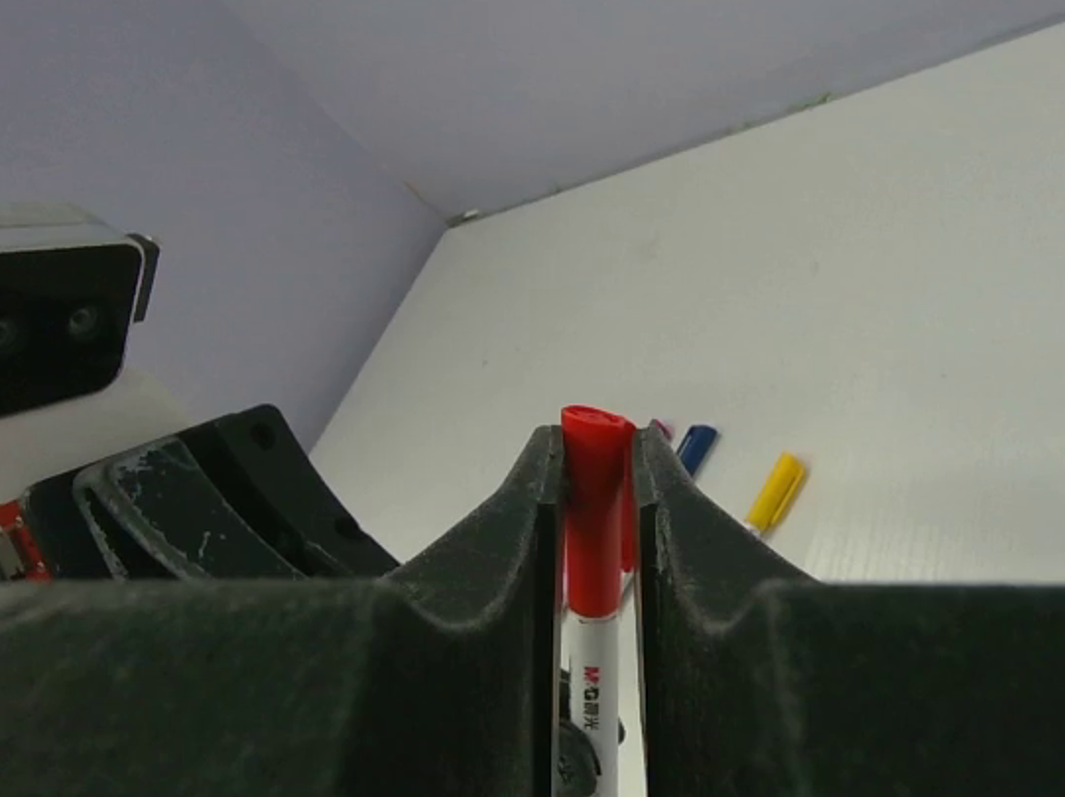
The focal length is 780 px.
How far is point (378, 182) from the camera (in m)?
0.90
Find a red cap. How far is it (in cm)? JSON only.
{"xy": [595, 435], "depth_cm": 14.2}
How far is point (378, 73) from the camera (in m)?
0.79
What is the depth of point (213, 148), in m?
0.77
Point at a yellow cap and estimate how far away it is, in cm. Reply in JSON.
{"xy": [782, 485], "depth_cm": 38.5}
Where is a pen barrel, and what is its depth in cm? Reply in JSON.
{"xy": [595, 636], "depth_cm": 15.3}
